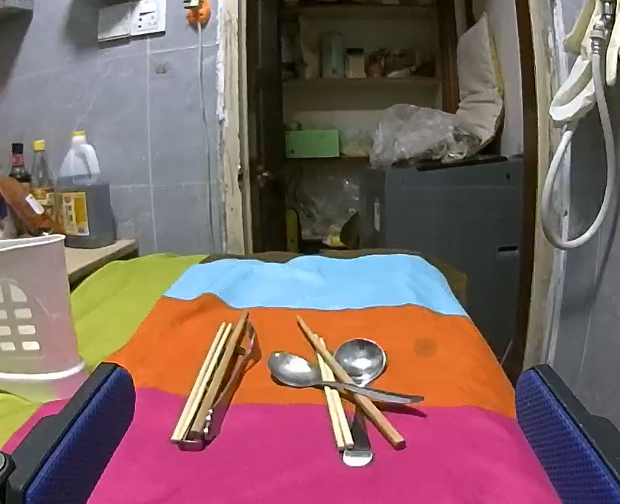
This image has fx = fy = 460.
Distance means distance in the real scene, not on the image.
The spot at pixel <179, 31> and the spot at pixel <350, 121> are 139 cm apart.
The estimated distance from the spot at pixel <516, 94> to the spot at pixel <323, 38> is 105 cm.
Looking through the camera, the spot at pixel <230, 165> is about 95 cm away.
